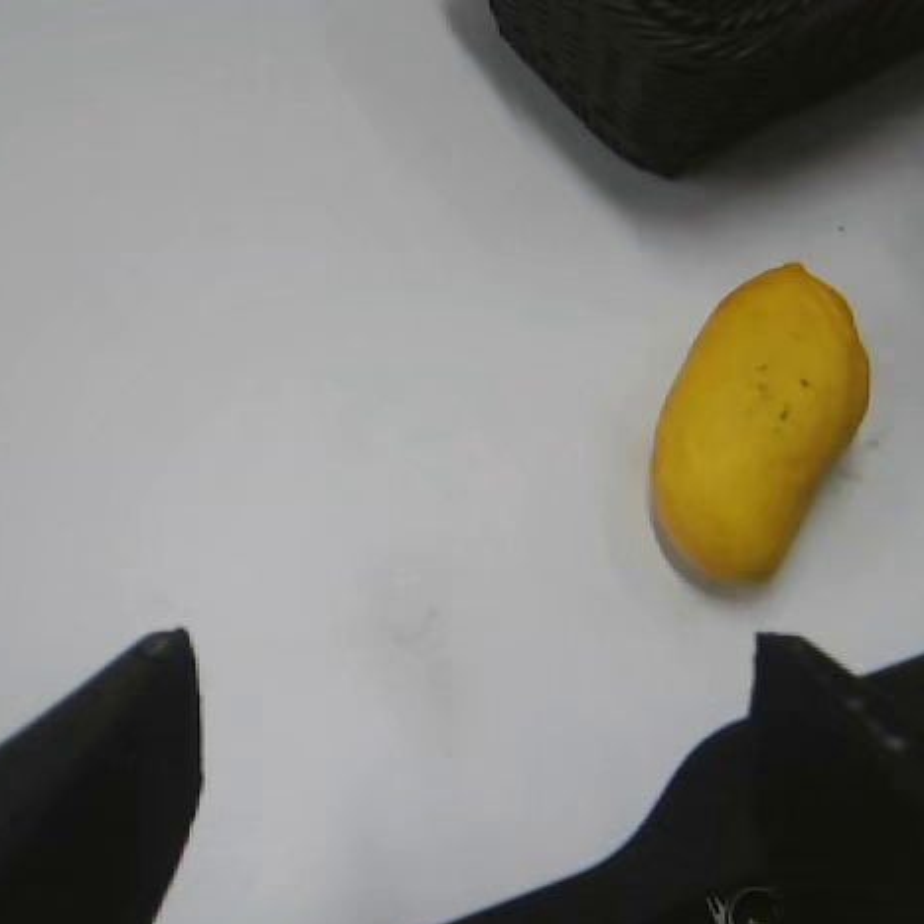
need to line up on the basket at column 711, row 72, how much each way
Report lengths in inches. Answer in a sentence.
=> Slide 3.5 inches right and 2.9 inches up.
The basket at column 711, row 72: how far in front of the fingers, along the direction the hand points (inches)? Tell me briefly.
=> 11.1 inches along the approach axis.
